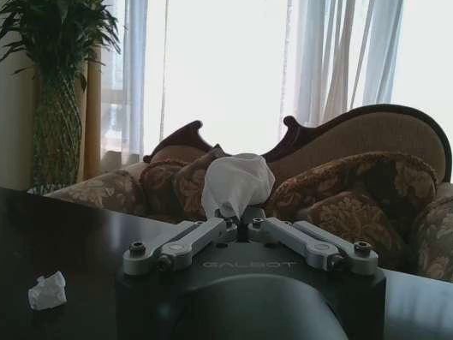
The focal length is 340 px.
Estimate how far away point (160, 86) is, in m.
2.725
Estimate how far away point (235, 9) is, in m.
2.466
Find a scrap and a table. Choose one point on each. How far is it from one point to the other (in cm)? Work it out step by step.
Scrap: at (47, 291), depth ~ 44.9 cm
Table: at (2, 245), depth ~ 60.9 cm
Offset in the image plane ~ 16.6 cm
Depth offset = 60.9 - 44.9 = 16.0 cm
Straight-line distance = sqrt(offset in the image plane**2 + depth offset**2) = sqrt(16.6**2 + 16.0**2) = 23.1 cm
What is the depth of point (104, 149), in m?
2.990
